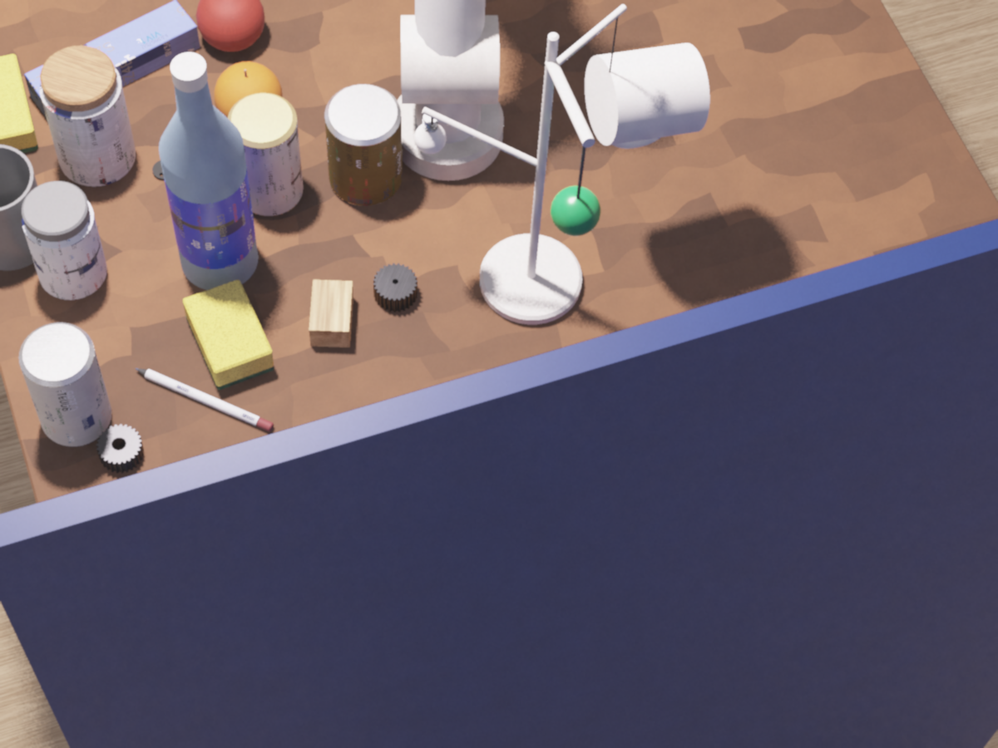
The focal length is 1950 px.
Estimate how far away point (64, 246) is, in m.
1.81
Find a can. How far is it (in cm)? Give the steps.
Position in the image: (363, 145)
Opposite edges: (362, 84), (364, 205)
Apparent span = √((364 - 362)² + (205 - 84)²) = 121 px
Actual span ≈ 12.4 cm
Distance = focal length · actual span / apparent span = 1950 · 12.4 / 121 = 199.8 cm
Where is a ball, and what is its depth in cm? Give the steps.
Position in the image: (575, 211)
Opposite edges: (550, 211), (600, 211)
Apparent span = 600 - 550 = 50 px
Actual span ≈ 4.2 cm
Distance = focal length · actual span / apparent span = 1950 · 4.2 / 50 = 163.8 cm
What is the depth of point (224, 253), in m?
1.85
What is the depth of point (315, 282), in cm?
188.0
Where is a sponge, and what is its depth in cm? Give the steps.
Position in the image: (229, 334)
Opposite edges: (209, 289), (248, 378)
Apparent span = √((248 - 209)² + (378 - 289)²) = 97 px
Actual span ≈ 9.5 cm
Distance = focal length · actual span / apparent span = 1950 · 9.5 / 97 = 191.0 cm
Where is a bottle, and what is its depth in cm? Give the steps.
Position in the image: (206, 183)
Opposite edges: (164, 176), (245, 162)
Apparent span = √((245 - 164)² + (176 - 162)²) = 82 px
Actual span ≈ 7.4 cm
Distance = focal length · actual span / apparent span = 1950 · 7.4 / 82 = 176.0 cm
